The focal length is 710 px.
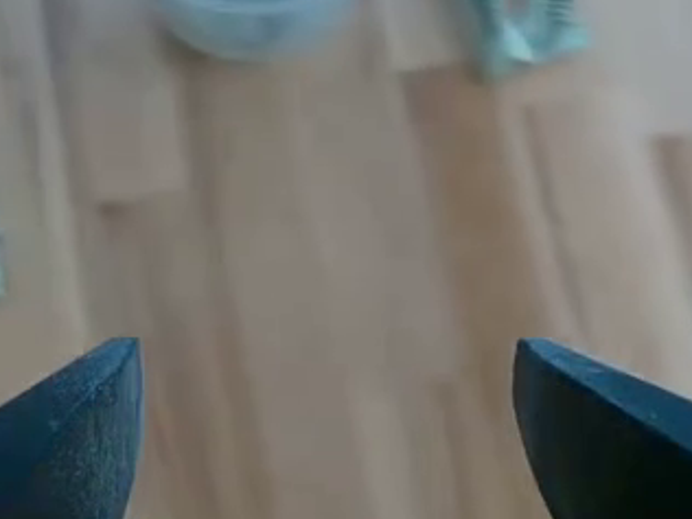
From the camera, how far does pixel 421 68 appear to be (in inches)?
11.10

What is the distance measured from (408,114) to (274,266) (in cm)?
7.9

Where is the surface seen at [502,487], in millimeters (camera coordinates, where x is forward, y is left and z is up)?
(260, -55, -81)

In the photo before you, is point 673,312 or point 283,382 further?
point 673,312

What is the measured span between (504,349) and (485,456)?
0.128 ft

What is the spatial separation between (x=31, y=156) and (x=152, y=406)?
0.10m

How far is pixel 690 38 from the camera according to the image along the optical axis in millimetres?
301

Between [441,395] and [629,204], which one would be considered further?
[629,204]

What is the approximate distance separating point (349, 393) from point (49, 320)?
0.362 feet

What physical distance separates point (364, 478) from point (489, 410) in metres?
0.05

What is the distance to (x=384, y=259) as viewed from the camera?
0.27 m

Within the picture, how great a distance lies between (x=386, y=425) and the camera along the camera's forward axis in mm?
257

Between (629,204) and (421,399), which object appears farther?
(629,204)

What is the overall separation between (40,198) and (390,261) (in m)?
0.13

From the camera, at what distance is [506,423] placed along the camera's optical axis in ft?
0.87

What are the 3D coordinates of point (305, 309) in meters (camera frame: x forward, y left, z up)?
(0.259, 0.015, -0.018)

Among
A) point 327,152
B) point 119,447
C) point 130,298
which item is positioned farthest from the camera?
point 327,152

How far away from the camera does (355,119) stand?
0.27m

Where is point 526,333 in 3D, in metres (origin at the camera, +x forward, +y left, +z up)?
(0.271, -0.066, -0.027)

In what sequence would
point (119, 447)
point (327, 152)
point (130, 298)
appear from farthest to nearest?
1. point (327, 152)
2. point (130, 298)
3. point (119, 447)

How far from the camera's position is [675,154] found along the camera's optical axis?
0.29m

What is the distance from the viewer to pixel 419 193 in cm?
27.3

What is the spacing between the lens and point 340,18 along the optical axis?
0.28 m
